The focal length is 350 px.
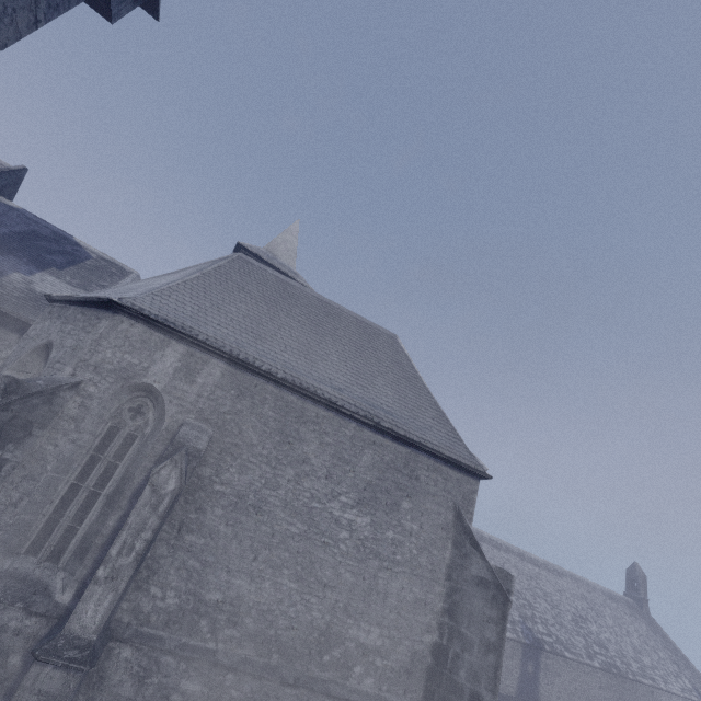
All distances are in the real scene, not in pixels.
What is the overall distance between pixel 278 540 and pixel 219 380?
12.2 ft

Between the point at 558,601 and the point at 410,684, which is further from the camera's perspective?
the point at 558,601

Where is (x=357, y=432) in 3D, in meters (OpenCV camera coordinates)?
(0.18, 2.05, 8.80)

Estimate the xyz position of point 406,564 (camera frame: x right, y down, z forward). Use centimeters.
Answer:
(131, 499, 816)

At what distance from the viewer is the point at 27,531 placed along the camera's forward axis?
20.8 ft

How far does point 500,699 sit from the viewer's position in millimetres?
19766

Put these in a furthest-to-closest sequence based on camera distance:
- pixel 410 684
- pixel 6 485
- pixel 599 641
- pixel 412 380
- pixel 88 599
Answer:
1. pixel 599 641
2. pixel 412 380
3. pixel 410 684
4. pixel 6 485
5. pixel 88 599

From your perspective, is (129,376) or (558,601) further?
(558,601)

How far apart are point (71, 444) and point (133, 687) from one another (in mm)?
4331

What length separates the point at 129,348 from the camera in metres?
7.70

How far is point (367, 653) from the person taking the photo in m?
7.32

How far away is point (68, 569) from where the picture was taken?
632cm

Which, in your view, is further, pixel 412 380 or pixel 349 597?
pixel 412 380

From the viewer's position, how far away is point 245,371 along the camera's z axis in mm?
8367

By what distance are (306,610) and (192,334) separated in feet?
20.9

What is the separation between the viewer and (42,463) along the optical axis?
259 inches

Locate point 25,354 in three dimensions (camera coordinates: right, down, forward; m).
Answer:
(-7.35, 0.09, 7.93)

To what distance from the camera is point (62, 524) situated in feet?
21.6

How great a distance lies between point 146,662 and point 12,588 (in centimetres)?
255

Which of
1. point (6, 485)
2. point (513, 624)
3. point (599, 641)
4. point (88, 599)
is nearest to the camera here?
point (88, 599)

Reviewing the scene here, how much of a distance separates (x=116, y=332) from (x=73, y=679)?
5.88 meters

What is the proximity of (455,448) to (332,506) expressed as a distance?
3.83 meters

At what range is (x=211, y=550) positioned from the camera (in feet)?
23.0
